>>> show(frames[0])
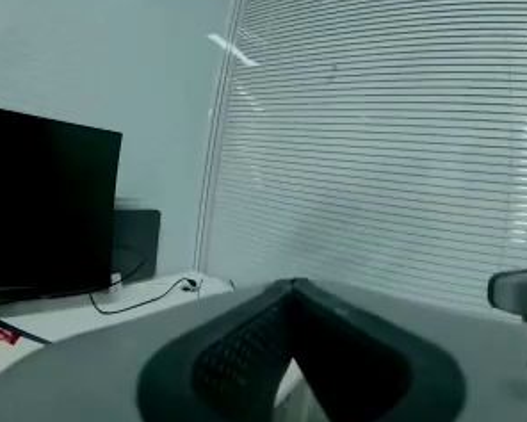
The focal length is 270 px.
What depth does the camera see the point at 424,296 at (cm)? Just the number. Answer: 70.3
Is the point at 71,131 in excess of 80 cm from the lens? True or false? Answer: false
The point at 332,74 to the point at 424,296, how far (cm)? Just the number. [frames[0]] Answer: 77.2
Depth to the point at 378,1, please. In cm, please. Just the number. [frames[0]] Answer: 71.1
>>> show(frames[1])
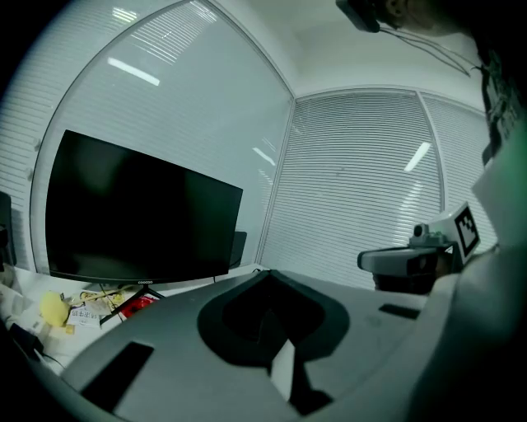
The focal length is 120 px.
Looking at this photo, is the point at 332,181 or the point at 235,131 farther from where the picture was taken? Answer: point at 332,181
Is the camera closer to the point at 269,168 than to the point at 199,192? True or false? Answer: false
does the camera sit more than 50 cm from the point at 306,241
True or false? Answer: true
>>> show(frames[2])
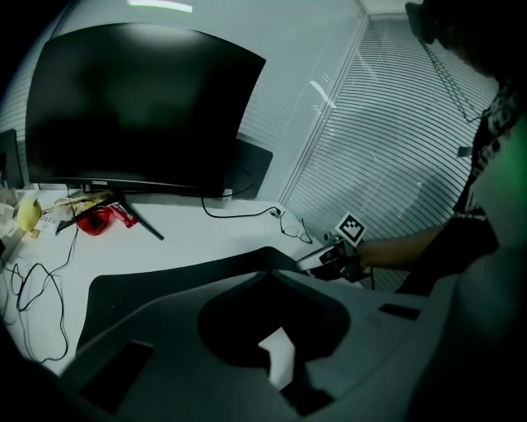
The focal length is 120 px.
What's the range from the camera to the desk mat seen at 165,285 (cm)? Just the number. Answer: 16.5
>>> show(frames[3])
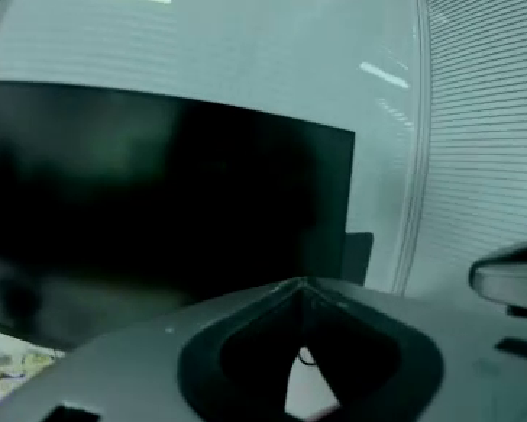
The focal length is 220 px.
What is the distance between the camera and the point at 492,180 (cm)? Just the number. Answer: 41.3
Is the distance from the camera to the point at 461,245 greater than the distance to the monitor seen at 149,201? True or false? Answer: true
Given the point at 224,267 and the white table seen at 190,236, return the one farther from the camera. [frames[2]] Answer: white table seen at 190,236
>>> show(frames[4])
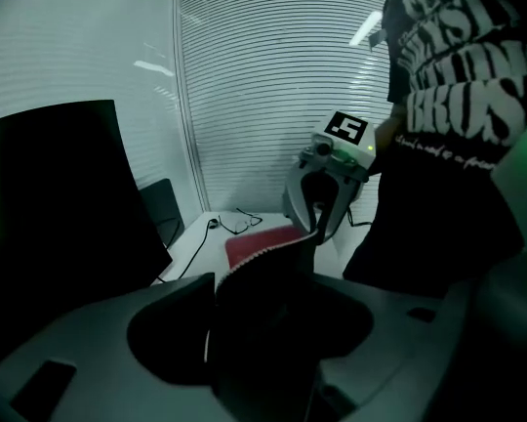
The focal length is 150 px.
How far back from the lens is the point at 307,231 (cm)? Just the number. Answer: 14.6
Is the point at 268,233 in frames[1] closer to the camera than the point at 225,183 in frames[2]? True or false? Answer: false
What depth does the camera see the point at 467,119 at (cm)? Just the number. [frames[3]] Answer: 46.1
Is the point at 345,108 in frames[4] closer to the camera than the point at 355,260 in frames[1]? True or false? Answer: true
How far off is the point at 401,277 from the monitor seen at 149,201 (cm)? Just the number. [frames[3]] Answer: 81.1
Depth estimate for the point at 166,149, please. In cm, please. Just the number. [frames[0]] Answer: 94.0
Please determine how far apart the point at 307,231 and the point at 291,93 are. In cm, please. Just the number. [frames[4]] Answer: 63.1
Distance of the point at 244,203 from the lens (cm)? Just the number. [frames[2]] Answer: 56.2
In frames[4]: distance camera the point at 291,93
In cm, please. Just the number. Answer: 50.9
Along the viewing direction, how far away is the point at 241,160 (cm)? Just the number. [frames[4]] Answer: 67.0
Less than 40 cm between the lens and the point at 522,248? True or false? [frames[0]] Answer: false
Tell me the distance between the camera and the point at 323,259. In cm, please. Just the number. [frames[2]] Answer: 25.1
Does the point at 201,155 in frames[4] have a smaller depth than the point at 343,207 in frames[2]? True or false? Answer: false
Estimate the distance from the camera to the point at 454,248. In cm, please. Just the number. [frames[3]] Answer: 53.4
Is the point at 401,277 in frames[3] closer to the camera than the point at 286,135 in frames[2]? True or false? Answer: false
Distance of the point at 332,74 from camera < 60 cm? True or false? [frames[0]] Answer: false
